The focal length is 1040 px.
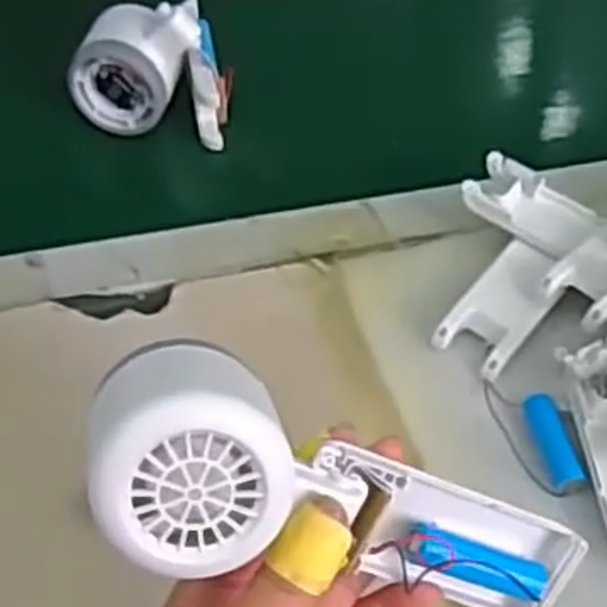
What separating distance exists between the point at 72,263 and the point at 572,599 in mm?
315

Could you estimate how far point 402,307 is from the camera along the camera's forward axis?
1.791 feet

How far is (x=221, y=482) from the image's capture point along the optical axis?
0.944 feet

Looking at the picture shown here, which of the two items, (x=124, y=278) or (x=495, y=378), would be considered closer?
(x=495, y=378)

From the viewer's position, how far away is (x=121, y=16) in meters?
0.62

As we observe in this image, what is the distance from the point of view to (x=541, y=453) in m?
0.48

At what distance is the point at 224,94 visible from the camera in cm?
64.9

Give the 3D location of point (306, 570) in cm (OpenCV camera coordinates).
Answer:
(0.1, 7.9, 29.9)

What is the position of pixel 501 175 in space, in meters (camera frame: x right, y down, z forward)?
(0.105, -0.066, 0.572)

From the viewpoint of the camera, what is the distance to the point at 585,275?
0.53m

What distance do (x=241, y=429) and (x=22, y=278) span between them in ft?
1.01

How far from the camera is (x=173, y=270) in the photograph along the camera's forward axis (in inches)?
22.51

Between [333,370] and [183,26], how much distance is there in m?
0.23

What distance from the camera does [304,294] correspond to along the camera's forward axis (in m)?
0.55

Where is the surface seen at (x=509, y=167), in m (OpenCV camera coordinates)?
(0.109, -0.071, 0.572)

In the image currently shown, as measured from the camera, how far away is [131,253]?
0.58 meters

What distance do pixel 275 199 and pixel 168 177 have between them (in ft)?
0.23

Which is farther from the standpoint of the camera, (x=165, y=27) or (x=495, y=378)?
(x=165, y=27)

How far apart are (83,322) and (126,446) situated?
0.27 metres

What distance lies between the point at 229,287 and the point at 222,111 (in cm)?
14.1

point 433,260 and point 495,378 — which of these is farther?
point 433,260
